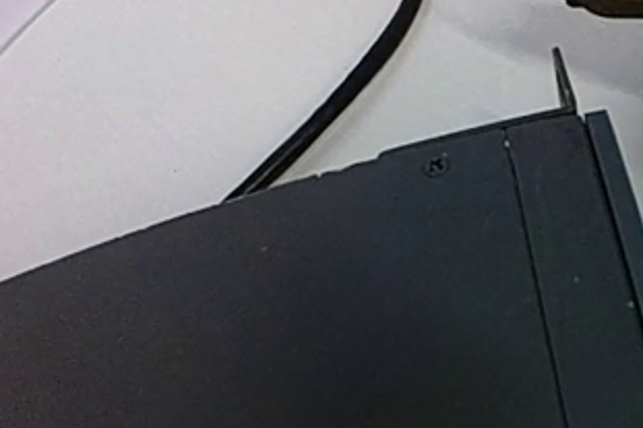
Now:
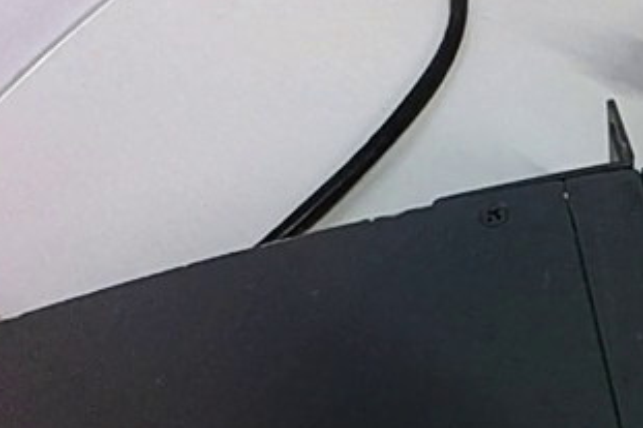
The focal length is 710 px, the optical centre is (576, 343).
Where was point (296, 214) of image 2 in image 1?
[256, 174]
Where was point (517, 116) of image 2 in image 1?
[477, 69]
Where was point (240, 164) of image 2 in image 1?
[207, 128]
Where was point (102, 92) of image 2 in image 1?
[75, 64]
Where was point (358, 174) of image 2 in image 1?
[317, 133]
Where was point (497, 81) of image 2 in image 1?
[457, 35]
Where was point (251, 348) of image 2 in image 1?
[204, 305]
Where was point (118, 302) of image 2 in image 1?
[82, 268]
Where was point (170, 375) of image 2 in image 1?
[129, 335]
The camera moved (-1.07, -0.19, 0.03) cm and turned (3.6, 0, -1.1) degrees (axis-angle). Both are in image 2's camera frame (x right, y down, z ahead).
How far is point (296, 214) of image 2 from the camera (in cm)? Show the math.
In image 1: (256, 174)
Lens distortion: too large to triangulate
Estimated depth ≈ 18.7 cm
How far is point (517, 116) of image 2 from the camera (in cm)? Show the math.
In image 1: (477, 69)
Lens distortion: too large to triangulate
Estimated depth ≈ 20.3 cm
